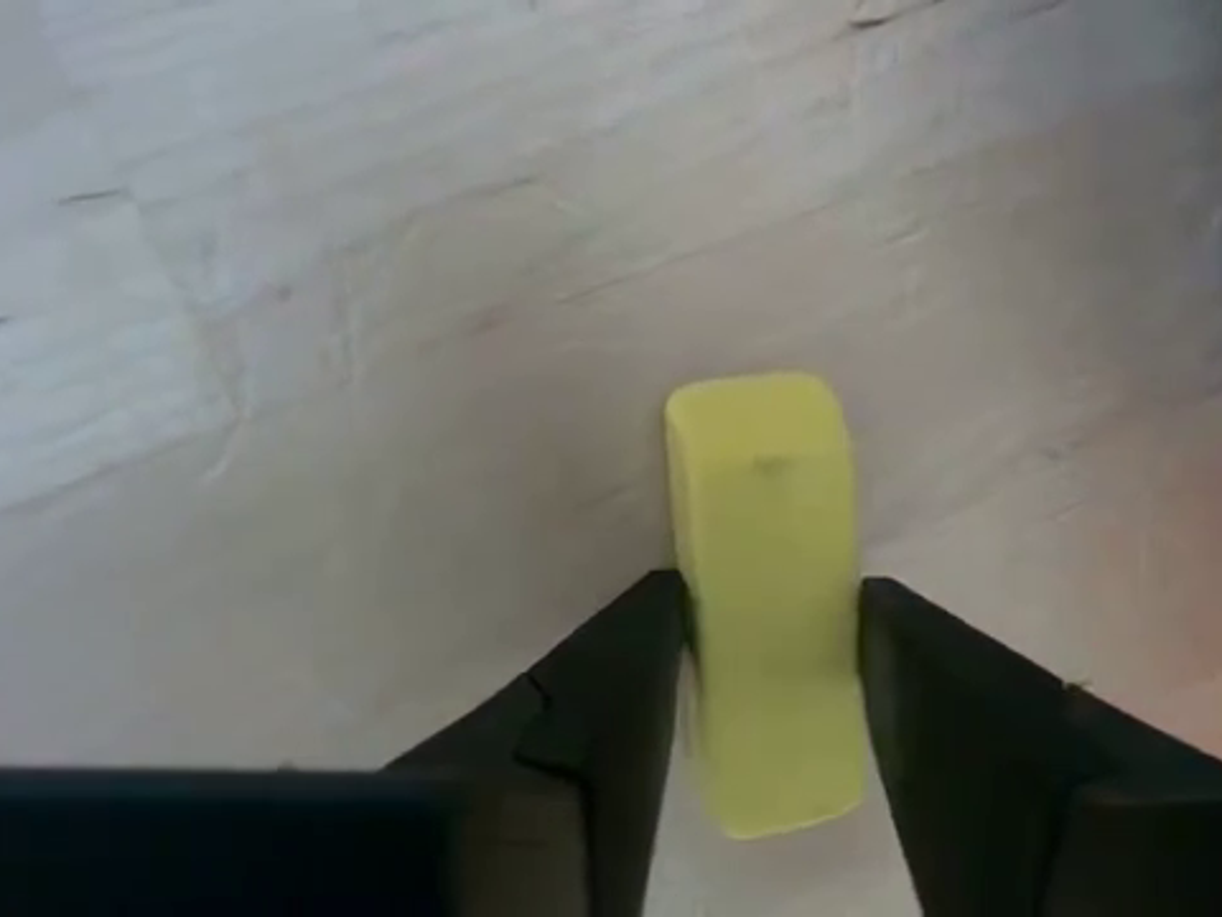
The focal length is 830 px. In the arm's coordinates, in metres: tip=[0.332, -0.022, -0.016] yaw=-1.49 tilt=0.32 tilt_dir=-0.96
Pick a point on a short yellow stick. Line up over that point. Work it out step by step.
Short yellow stick: at (759, 551)
Where the gripper would land: (763, 610)
Offset right in the picture ≈ -0.004 m
Offset up in the picture ≈ 0.012 m
Picture right, in the arm's axes = (cos(yaw), sin(yaw)) = (cos(-1.49), sin(-1.49)) = (0.081, -0.997)
Picture up, in the arm's axes = (-sin(yaw), cos(yaw)) = (0.997, 0.081)
Move = offset right · picture right + offset up · picture up = -0.004 · (0.081, -0.997) + 0.012 · (0.997, 0.081) = (0.012, 0.005) m
Target = tip + move = (0.332, -0.022) + (0.012, 0.005) = (0.344, -0.017) m
Length of the move = √(0.012² + 0.005²) = 0.013 m
Lined up before the move (within 0.02 m)? 0.013 < 0.02, so yes
